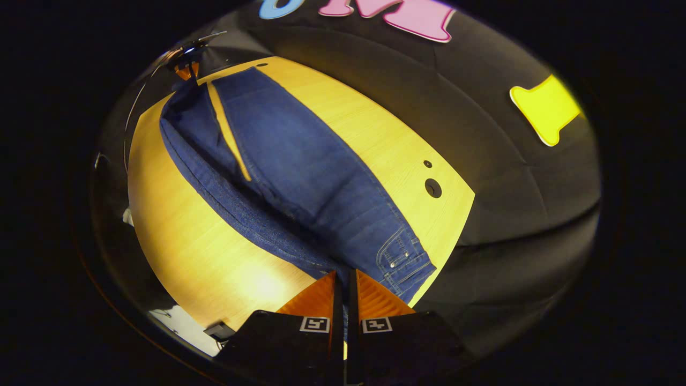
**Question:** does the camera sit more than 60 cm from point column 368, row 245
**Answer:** no

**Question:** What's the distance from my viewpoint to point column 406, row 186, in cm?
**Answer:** Roughly 34.9 cm from the viewpoint.

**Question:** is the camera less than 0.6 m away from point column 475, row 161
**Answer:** yes

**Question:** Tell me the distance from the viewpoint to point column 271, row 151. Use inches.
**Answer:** Depth: 11.5 in.

